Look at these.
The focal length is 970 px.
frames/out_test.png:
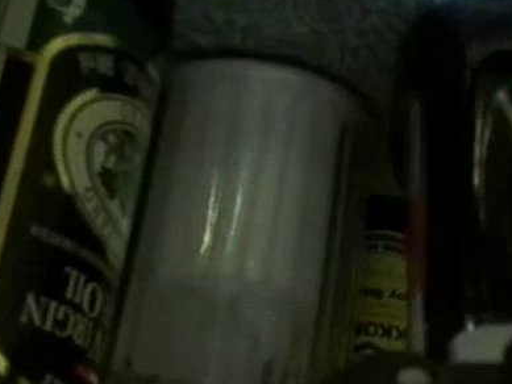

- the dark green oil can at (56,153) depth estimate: 18.4 cm
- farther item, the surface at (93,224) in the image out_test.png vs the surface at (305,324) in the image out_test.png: the surface at (305,324) in the image out_test.png
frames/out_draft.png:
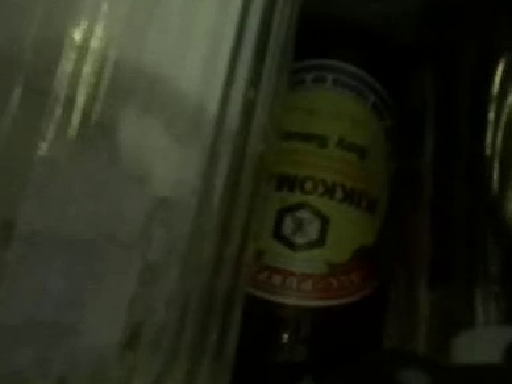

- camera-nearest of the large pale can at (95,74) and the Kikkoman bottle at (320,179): the large pale can
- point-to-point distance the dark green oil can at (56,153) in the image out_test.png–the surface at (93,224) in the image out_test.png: 1.5 cm
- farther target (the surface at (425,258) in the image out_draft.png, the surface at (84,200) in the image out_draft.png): the surface at (425,258) in the image out_draft.png
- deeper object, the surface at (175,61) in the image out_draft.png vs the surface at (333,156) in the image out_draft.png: the surface at (333,156) in the image out_draft.png
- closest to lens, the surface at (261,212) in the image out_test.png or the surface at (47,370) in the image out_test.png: the surface at (47,370) in the image out_test.png
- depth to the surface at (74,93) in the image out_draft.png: 15.8 cm
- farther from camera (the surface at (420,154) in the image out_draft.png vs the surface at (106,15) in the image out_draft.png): the surface at (420,154) in the image out_draft.png
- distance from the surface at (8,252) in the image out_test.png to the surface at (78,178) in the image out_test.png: 2.1 cm
